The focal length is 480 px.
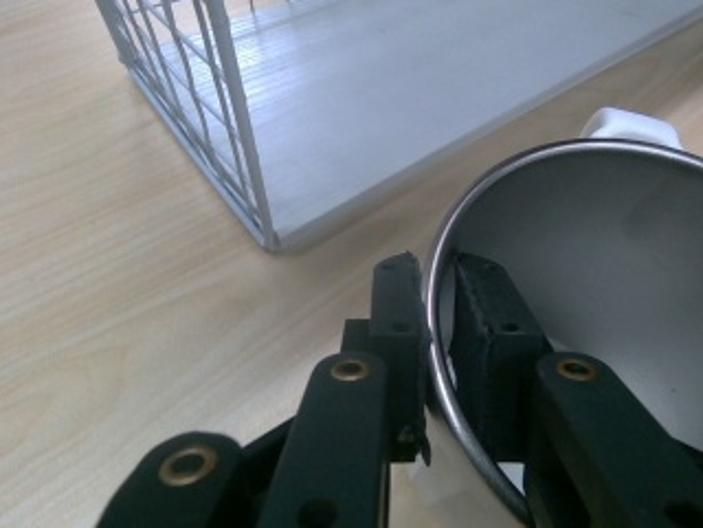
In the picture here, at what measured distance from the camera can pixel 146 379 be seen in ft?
0.640

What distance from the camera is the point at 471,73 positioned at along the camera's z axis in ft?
0.905

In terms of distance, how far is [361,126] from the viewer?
0.823 feet

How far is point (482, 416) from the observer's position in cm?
8.0

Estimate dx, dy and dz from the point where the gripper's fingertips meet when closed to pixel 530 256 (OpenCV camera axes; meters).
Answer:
(0.042, -0.010, 0.046)

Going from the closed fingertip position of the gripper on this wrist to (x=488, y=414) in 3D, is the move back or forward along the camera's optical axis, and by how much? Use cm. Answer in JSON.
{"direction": "back", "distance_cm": 3.3}

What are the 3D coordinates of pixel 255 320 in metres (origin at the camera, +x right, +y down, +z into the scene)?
(-0.041, 0.024, 0.209)

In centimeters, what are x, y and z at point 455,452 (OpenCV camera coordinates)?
(1.8, 3.2, 7.9)

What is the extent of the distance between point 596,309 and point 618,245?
0.024m

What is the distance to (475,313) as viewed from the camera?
0.279 feet

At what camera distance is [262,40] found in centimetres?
28.6

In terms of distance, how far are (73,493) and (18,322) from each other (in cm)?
7.7

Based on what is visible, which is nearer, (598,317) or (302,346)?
(598,317)

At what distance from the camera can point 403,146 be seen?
244 mm

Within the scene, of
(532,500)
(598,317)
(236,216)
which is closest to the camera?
(532,500)

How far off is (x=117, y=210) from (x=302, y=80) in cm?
11.8

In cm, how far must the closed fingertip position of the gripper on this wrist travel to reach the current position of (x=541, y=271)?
6.9

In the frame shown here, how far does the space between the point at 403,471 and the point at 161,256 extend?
0.141 m

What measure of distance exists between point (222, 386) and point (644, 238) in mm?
165

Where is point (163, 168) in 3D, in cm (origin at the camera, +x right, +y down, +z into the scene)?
(-9.5, -4.9, 25.1)

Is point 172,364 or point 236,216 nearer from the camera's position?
point 172,364

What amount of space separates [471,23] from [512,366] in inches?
11.37

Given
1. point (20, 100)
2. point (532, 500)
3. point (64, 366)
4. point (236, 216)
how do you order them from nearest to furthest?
point (532, 500)
point (64, 366)
point (236, 216)
point (20, 100)

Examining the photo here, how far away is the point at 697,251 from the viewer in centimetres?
14.2

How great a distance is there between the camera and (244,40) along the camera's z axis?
0.937 ft

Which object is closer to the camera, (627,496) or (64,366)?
(627,496)

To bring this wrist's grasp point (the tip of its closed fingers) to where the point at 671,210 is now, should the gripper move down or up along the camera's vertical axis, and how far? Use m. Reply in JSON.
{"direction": "up", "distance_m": 0.024}
